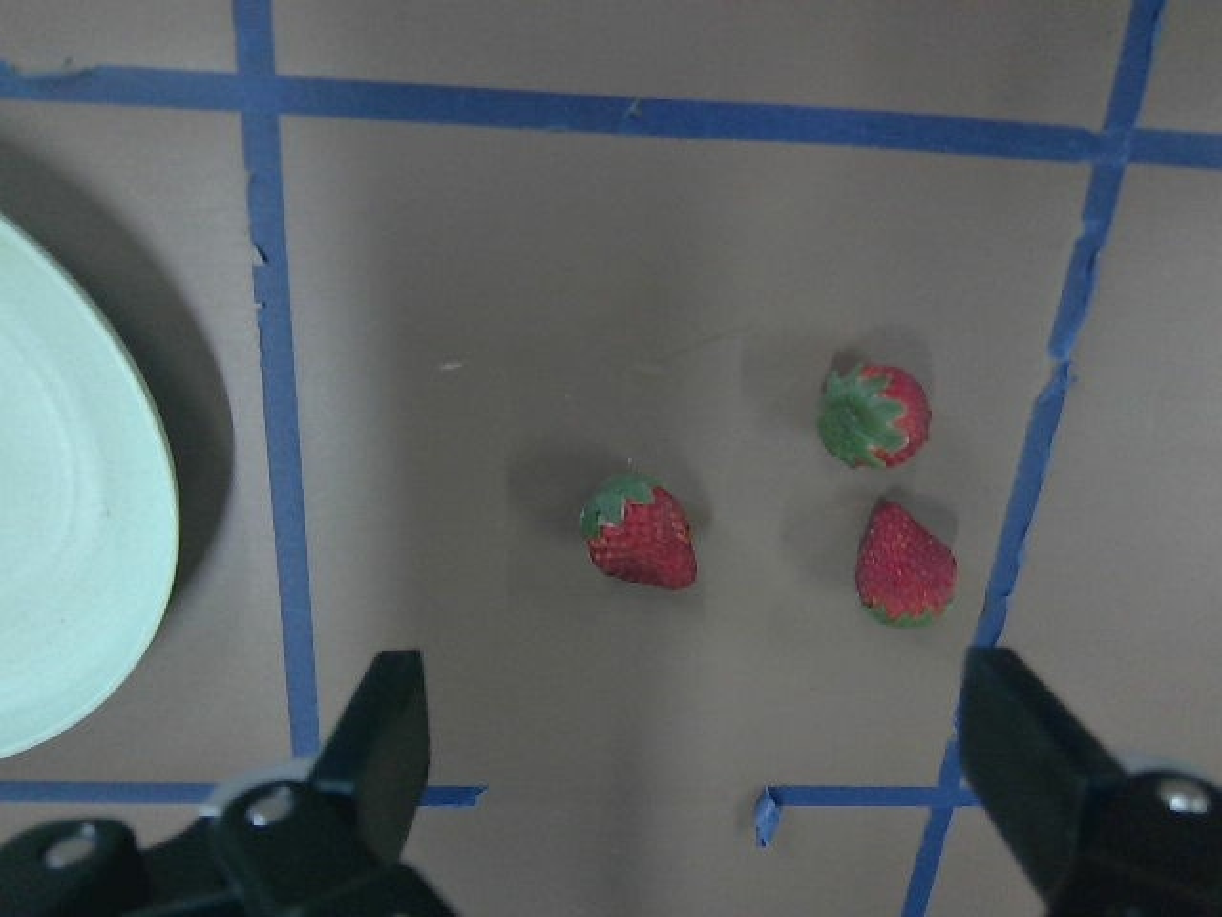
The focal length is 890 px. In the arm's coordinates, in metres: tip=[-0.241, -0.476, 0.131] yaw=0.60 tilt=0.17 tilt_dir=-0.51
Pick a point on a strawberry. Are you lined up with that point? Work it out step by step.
Strawberry: at (634, 526)
Spot straight below the gripper: (639, 437)
Error right in the picture ≈ -0.004 m
Error up in the picture ≈ -0.018 m
Picture right, in the arm's axes = (cos(yaw), sin(yaw)) = (cos(0.60), sin(0.60)) = (0.825, 0.565)
Picture up, in the arm's axes = (-sin(yaw), cos(yaw)) = (-0.565, 0.825)
Move = error right × picture right + error up × picture up = -0.004 × (0.825, 0.565) + (-0.018) × (-0.565, 0.825) = (0.007, -0.017) m
New position = tip + move = (-0.241, -0.476) + (0.007, -0.017) = (-0.234, -0.493) m
Length of the move = √(0.007² + (-0.017)²) = 0.018 m
Lined up (within 0.02 m)? 0.018 < 0.02, so yes
